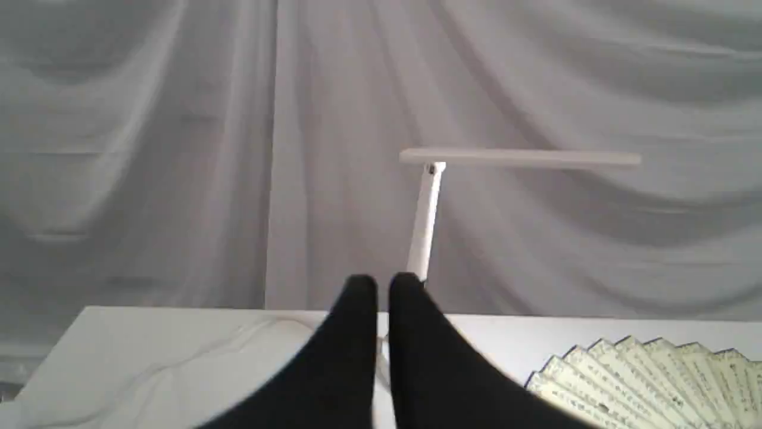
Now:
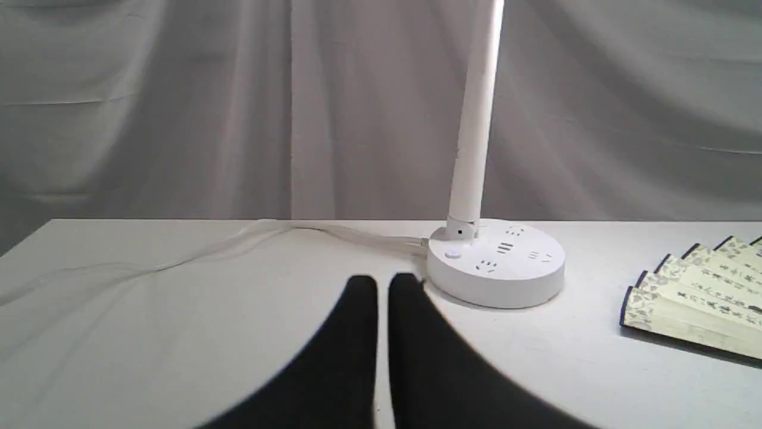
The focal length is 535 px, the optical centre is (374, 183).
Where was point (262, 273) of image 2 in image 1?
[256, 366]
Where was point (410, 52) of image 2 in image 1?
[378, 126]
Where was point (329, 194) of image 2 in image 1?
[303, 242]
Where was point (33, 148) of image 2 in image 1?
[32, 190]
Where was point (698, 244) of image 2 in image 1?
[576, 345]
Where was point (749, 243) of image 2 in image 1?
[612, 345]
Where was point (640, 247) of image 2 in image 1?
[536, 346]
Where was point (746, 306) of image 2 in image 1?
[597, 404]
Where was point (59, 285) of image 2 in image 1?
[104, 376]
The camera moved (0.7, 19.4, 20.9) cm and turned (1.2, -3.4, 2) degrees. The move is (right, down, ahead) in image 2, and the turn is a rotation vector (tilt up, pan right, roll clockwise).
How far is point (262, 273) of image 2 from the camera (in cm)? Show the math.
Same point in image 1: (256, 366)
Lens distortion: small
With the camera's turn undone = (256, 366) rotated by (-1.2, 3.4, -2) degrees = (295, 380)
Disparity in y = 380 − 273 = 107 px
Pixels from centre = 380 − 183 = 197 px
Depth = (focal length × move down − pixels from centre × move ahead) ÷ disparity = (535 × 19.4 − 197 × 20.9) ÷ 107 = (10379 − 4117.3) ÷ 107 = 6261.7 ÷ 107 = 58.5 cm
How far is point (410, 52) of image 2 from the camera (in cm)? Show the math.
Same point in image 1: (378, 126)
Lens distortion: small
With the camera's turn undone = (378, 126) rotated by (-1.2, 3.4, -2) degrees = (408, 137)
Disparity in y = 137 − 52 = 85 px
Pixels from centre = 137 − 183 = -46 px
Depth = (focal length × move down − pixels from centre × move ahead) ÷ disparity = (535 × 19.4 − (-46) × 20.9) ÷ 85 = (10379 − (-961.4)) ÷ 85 = 11340.4 ÷ 85 = 133.4 cm
